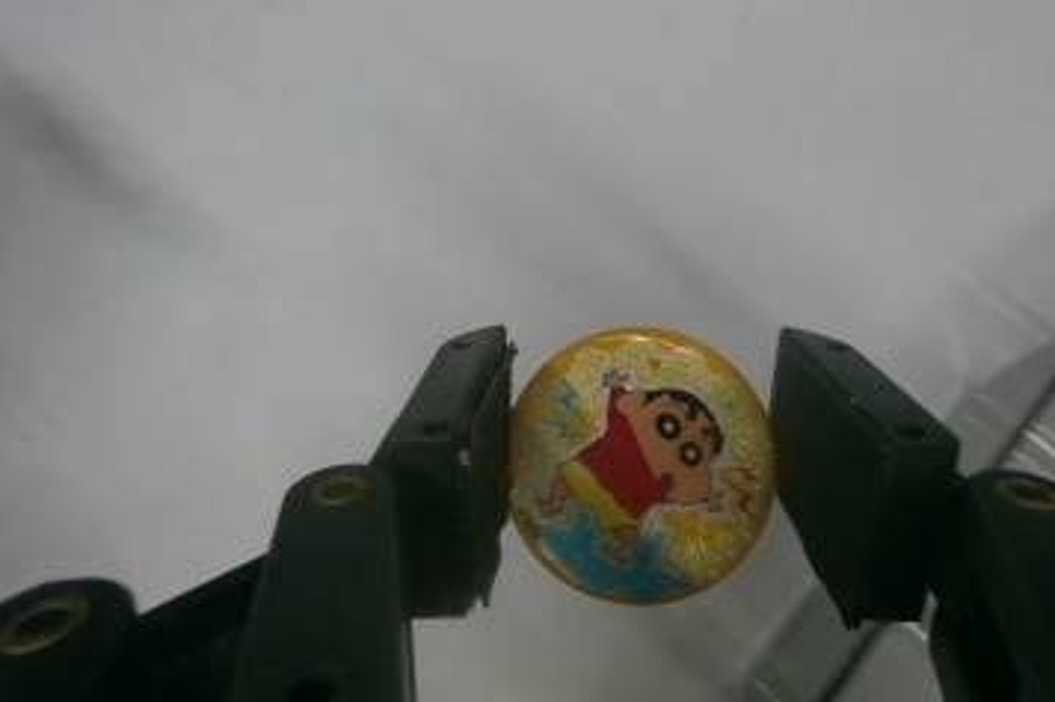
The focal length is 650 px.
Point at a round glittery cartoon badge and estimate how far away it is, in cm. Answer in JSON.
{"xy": [641, 463], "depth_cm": 8.5}
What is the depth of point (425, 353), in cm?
18.7
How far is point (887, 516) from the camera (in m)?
0.069
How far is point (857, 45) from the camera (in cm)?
22.3
